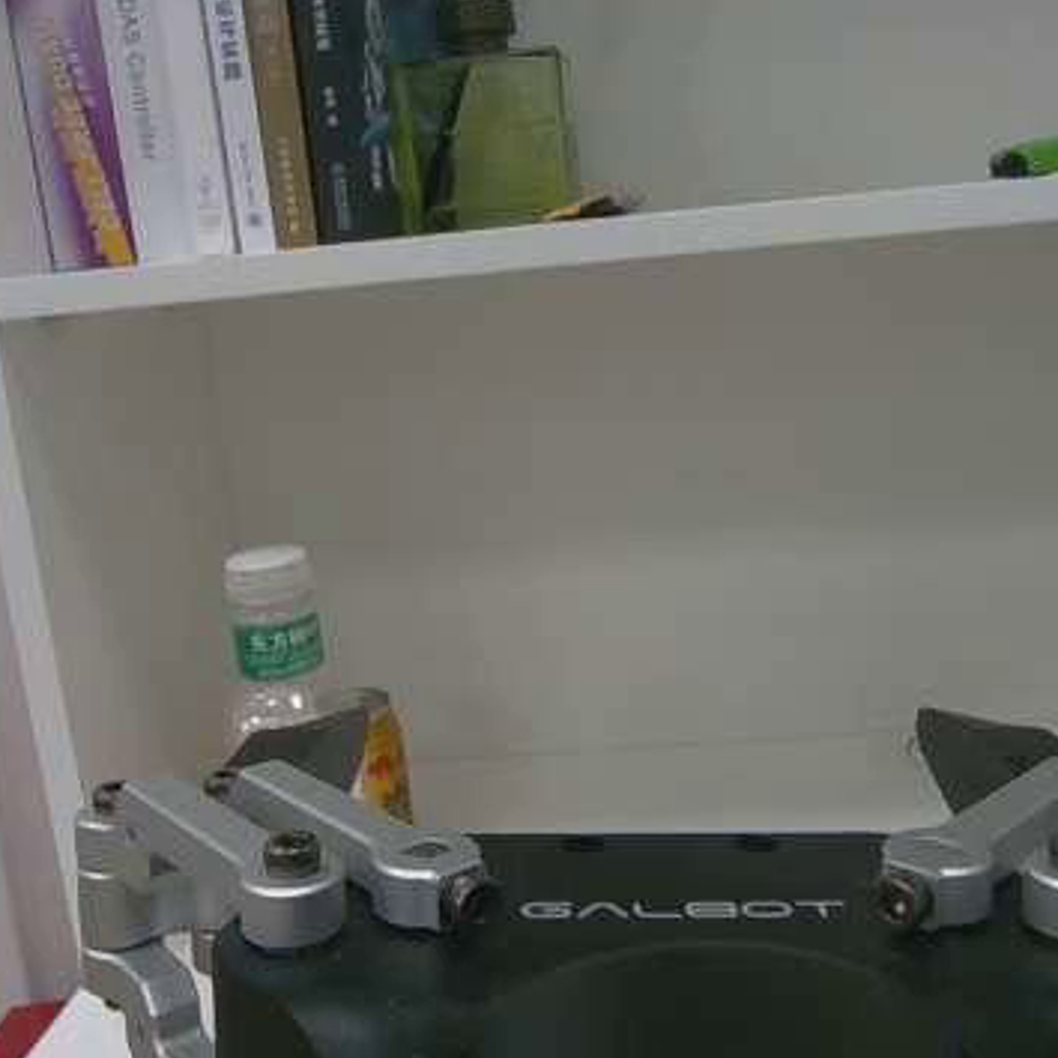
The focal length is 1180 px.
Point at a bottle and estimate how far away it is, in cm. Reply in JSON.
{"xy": [482, 138], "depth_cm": 60.3}
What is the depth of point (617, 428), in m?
0.75
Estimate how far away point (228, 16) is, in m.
0.54
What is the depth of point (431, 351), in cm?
75.1
